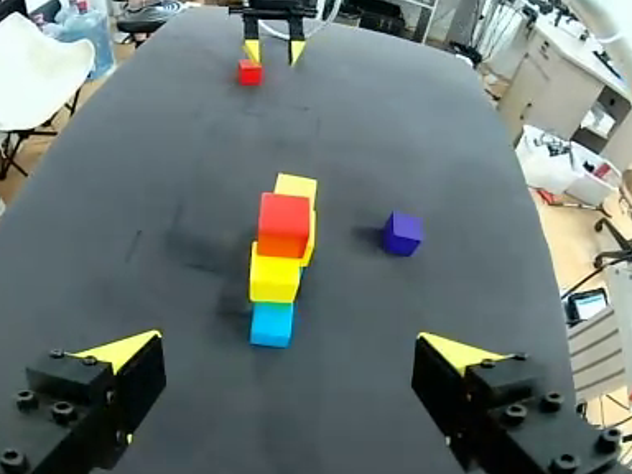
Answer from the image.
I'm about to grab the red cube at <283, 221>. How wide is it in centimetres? Looks like 3 centimetres.
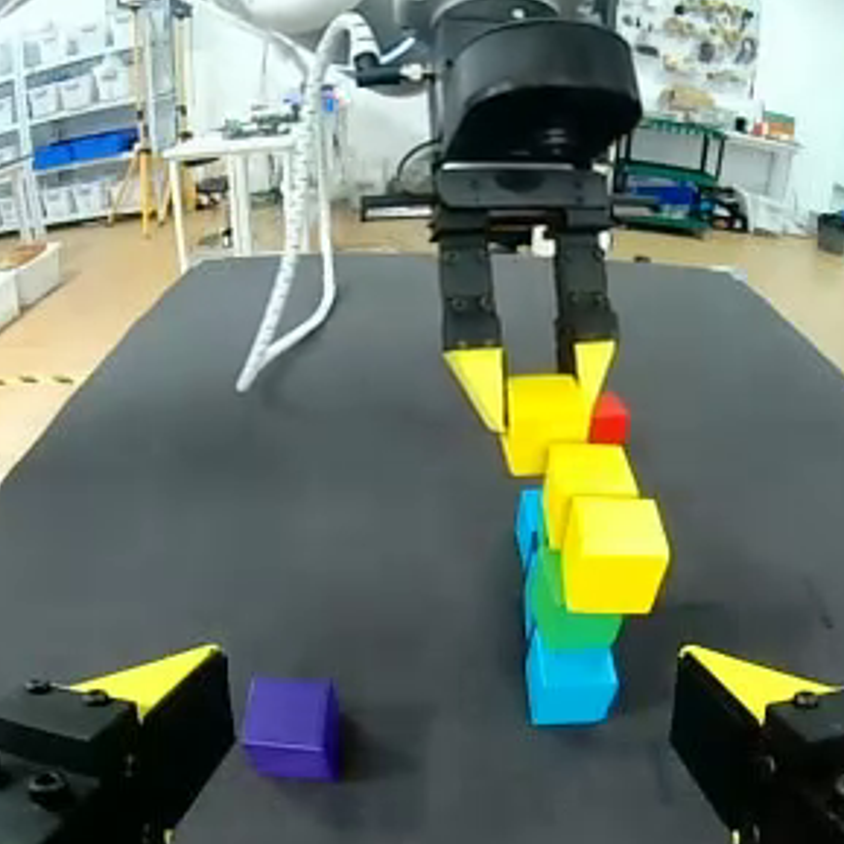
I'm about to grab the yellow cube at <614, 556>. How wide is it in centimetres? Looks like 3 centimetres.
